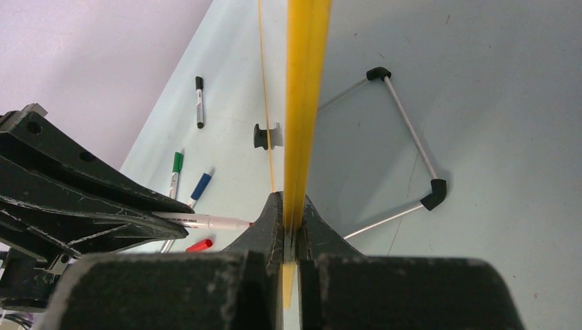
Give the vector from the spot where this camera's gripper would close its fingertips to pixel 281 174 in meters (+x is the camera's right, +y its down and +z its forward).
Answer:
(-0.014, -0.007, 0.192)

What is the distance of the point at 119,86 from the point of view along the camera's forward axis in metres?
0.698

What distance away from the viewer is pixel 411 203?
9.21 inches

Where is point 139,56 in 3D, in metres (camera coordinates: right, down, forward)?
(-0.371, -0.264, 0.707)

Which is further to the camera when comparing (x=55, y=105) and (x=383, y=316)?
(x=55, y=105)

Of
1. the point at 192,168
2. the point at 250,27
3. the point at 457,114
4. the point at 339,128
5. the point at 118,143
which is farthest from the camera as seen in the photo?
the point at 118,143

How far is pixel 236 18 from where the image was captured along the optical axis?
0.594m

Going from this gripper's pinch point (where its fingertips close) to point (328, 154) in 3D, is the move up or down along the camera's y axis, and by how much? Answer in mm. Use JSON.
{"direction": "up", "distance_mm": 29}

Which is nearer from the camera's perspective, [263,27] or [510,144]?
[510,144]

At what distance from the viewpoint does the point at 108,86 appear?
68.5cm

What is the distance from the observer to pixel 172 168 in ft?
1.659

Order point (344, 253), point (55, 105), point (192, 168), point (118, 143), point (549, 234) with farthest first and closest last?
point (118, 143) > point (55, 105) > point (192, 168) > point (549, 234) > point (344, 253)

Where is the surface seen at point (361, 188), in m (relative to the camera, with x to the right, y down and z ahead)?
(0.061, 0.020, 0.267)

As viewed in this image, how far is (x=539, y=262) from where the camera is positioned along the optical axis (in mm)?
174

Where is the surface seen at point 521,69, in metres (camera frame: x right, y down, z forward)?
(0.171, -0.073, 0.219)

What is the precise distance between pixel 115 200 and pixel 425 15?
0.322 meters

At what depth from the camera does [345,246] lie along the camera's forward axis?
81 millimetres

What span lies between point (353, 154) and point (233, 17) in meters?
0.468

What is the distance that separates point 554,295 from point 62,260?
31.6 centimetres

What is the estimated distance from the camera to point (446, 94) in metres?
0.249

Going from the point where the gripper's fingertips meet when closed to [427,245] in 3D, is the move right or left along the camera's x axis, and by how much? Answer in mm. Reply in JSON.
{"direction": "right", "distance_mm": 99}

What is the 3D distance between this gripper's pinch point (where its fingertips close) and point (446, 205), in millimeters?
133

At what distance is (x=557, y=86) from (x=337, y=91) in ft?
0.620

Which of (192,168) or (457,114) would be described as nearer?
(457,114)

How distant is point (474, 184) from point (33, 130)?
0.966 ft

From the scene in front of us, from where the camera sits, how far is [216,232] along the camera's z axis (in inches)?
14.79

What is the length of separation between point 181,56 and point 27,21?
0.987 feet
